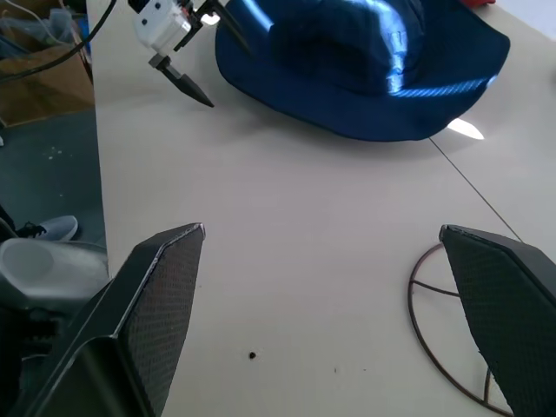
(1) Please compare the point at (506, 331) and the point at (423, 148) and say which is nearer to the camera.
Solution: the point at (506, 331)
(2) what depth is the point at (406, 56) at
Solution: about 405 millimeters
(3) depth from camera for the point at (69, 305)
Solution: about 465 millimeters
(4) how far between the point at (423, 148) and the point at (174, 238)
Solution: about 406 millimeters
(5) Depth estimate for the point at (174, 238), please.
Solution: about 79 millimeters
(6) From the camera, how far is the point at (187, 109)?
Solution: about 416 millimeters
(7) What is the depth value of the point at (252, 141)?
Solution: about 395 millimeters
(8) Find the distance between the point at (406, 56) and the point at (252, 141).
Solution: about 211 millimeters
